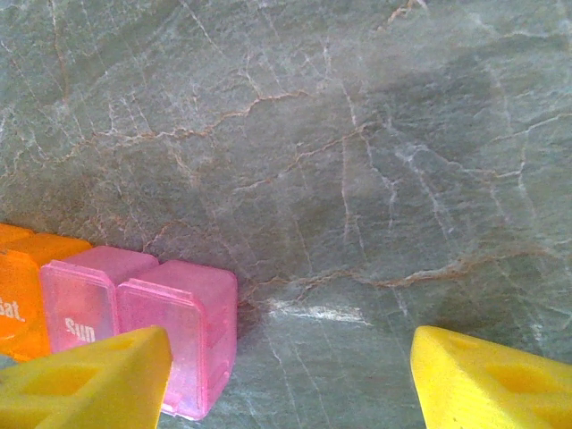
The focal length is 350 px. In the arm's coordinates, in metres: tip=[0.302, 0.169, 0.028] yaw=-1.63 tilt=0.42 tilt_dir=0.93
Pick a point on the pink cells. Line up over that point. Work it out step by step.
Pink cells: pixel (179, 312)
Going straight down, the gripper lands at: (305, 320)
Gap right in the picture ≈ -0.028 m
Gap up in the picture ≈ 0.009 m
Picture right, in the arm's axes = (cos(yaw), sin(yaw)) = (cos(-1.63), sin(-1.63)) = (-0.059, -0.998)
Picture up, in the arm's axes = (-sin(yaw), cos(yaw)) = (0.998, -0.059)
Move = gap right * picture right + gap up * picture up = -0.028 * (-0.059, -0.998) + 0.009 * (0.998, -0.059) = (0.011, 0.027) m
Target = tip + move = (0.302, 0.169) + (0.011, 0.027) = (0.313, 0.196) m
Distance to move = sqrt(0.011^2 + 0.027^2) = 0.029 m
Lined up to begin with (within 0.02 m)? 0.029 >= 0.02, so no
